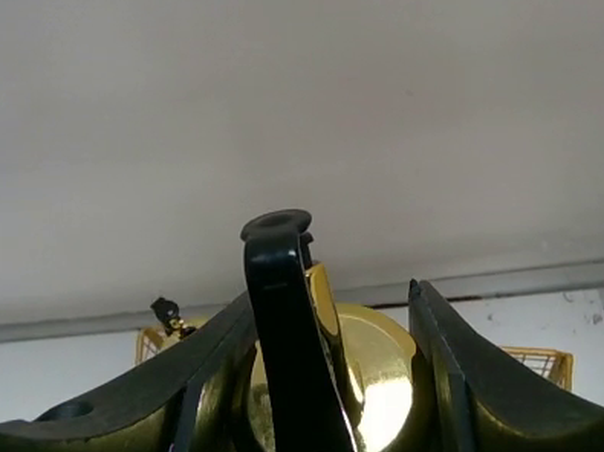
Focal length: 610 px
Operator: Tell me how far it is between the surface at [303, 133] and the surface at [505, 71].
Robot: roughly 6.1 in
Operator: Tell me how far it is between the surface at [113, 260] and the surface at [603, 43].
Robot: roughly 18.4 in
Operator: Tell me how far it is between the surface at [589, 295] and the surface at [479, 286].
Robot: roughly 4.3 in
Operator: How far is the surface at [126, 367] from where the picture was taken?
Robot: roughly 25.3 in
Operator: Where along the depth axis is the surface at [479, 286], counting from the camera?
Robot: roughly 24.3 in
